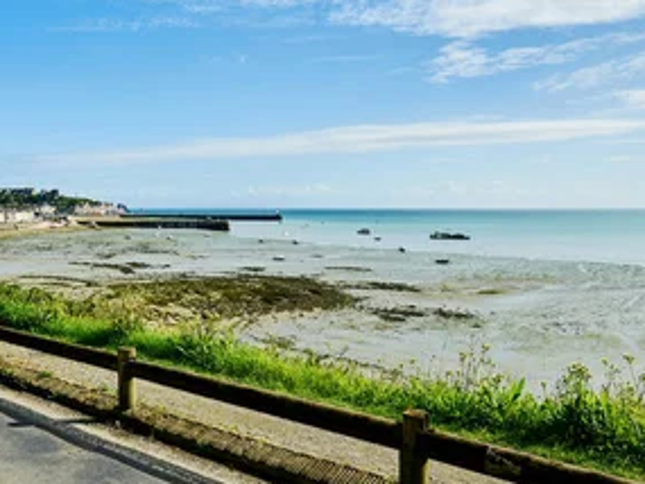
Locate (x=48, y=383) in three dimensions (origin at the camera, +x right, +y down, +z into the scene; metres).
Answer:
(-3.55, 1.86, 8.11)

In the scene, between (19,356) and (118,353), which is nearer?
(118,353)

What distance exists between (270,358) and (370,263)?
4496 cm

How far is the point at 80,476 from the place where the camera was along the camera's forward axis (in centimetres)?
546

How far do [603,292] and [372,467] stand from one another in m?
33.9

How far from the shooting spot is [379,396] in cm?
895

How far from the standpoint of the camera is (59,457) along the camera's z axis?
585 cm

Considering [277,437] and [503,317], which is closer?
[277,437]

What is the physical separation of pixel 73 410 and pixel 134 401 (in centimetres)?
74

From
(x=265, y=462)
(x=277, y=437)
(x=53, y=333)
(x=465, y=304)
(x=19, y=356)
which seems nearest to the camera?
(x=265, y=462)

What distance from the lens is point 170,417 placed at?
22.7 feet

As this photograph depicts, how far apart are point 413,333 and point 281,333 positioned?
14.6 ft

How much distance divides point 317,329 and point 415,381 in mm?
14574

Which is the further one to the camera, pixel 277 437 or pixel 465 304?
pixel 465 304

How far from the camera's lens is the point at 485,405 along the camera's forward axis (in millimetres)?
8267

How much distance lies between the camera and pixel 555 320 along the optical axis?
27.5 meters

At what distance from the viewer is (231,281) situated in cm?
3843

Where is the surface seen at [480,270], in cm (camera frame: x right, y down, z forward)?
(1063, 203, 4971)

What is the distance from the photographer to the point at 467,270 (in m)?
49.7

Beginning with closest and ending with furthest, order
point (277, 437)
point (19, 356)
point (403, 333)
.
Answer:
point (277, 437) < point (19, 356) < point (403, 333)

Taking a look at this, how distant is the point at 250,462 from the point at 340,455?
40.2 inches

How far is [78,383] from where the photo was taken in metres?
8.64

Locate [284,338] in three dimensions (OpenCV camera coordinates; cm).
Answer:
(-133, 315, 2169)
